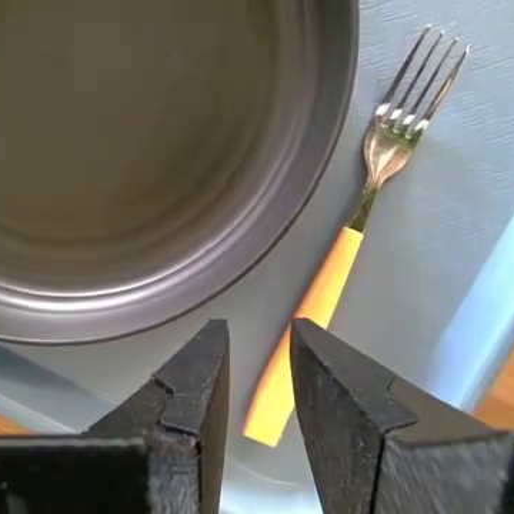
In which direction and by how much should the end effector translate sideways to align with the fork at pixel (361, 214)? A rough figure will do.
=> Should be 6 cm to the right.
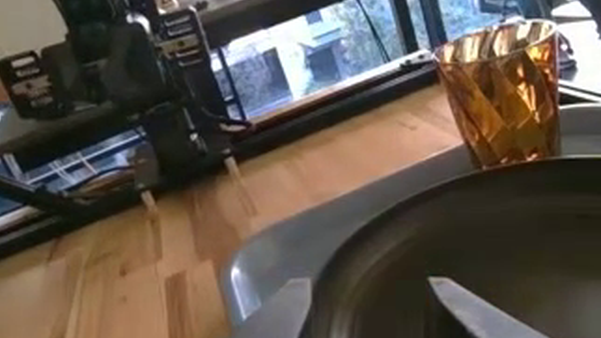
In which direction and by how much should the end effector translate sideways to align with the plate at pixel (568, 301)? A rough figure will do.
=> Should be 13 cm to the right.
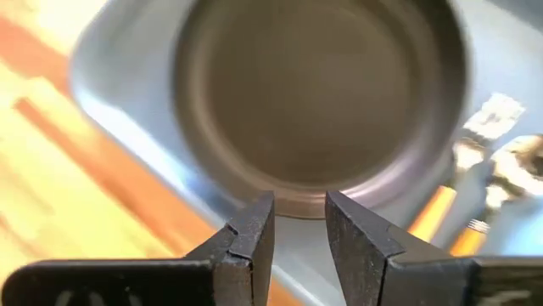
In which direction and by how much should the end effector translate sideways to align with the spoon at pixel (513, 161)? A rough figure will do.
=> Should be 19 cm to the right.
